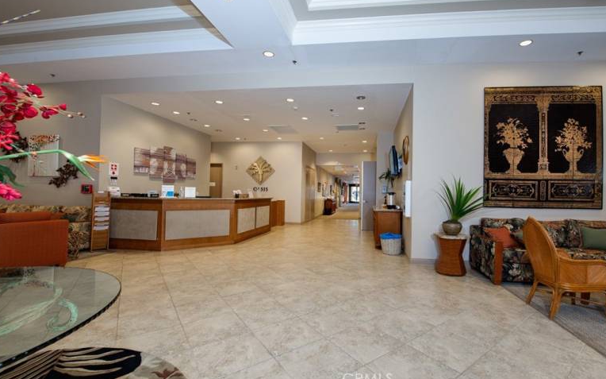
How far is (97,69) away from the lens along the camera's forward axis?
5.27m

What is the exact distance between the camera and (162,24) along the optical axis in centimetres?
425

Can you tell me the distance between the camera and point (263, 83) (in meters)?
5.14

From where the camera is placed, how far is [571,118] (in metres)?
4.28

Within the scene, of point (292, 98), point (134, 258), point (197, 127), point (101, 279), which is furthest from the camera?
point (197, 127)

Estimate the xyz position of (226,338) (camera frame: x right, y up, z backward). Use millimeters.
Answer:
(-613, -1197, -2197)

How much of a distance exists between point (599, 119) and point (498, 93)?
5.14ft

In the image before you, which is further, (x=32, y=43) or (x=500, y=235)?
(x=32, y=43)

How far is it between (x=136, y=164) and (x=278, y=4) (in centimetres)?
507

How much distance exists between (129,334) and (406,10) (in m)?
4.82

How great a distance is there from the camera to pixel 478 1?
3.44 meters

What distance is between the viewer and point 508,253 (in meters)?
3.61

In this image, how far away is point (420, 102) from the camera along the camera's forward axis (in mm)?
4599

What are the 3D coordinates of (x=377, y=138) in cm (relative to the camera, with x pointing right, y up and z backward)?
(231, 156, -831)

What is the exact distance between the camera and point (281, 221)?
978 cm

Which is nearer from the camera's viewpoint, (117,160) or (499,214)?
(499,214)

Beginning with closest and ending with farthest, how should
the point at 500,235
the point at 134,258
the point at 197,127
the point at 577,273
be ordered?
the point at 577,273 → the point at 500,235 → the point at 134,258 → the point at 197,127

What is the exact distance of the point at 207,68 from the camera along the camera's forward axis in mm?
5107

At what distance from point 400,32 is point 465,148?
6.98ft

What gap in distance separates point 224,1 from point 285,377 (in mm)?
3728

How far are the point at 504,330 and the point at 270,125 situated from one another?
689 centimetres

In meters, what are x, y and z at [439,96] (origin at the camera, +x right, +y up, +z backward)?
(2.31, 1.57, -4.56)

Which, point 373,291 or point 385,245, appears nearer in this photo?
point 373,291
